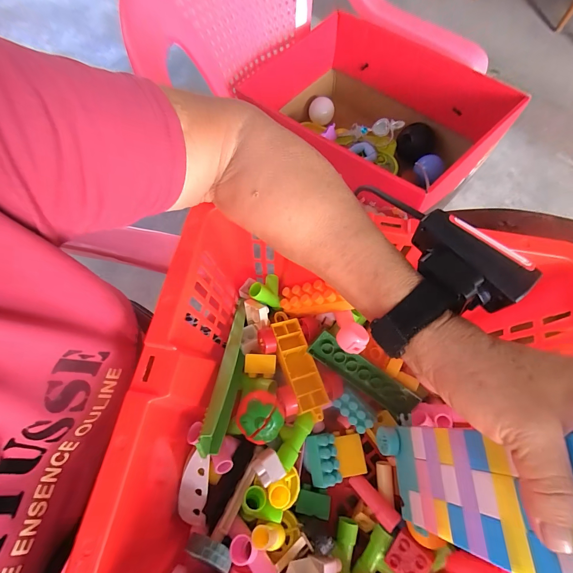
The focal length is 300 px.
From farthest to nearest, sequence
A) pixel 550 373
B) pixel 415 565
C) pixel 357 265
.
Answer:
1. pixel 415 565
2. pixel 357 265
3. pixel 550 373

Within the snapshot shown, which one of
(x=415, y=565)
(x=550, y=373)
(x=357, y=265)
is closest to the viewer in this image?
(x=550, y=373)

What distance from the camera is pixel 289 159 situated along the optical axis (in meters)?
0.212

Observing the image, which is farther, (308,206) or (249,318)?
(249,318)

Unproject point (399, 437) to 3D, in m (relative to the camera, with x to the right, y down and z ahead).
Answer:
(0.099, 0.132, 0.266)

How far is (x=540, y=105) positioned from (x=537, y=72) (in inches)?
6.94

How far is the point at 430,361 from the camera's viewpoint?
0.175 metres

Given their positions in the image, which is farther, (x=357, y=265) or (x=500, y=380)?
(x=357, y=265)

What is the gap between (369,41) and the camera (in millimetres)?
569

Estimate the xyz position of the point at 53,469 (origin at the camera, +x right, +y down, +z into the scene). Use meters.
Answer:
(-0.172, 0.135, 0.225)

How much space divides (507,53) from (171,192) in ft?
5.913

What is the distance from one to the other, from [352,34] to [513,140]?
94.8cm

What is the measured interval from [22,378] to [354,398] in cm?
27.2

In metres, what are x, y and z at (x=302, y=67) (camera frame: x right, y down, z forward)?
(0.032, -0.451, 0.625)

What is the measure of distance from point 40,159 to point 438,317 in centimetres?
22.5

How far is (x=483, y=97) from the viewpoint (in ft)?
1.661

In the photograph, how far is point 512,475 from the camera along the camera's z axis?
0.172 metres

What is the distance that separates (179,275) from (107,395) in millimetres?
110

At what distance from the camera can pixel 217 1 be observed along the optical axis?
490 mm

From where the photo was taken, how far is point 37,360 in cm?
18.9

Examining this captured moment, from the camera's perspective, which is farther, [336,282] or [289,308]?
[289,308]

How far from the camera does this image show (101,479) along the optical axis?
19.4cm

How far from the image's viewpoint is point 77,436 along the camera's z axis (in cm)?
23.1
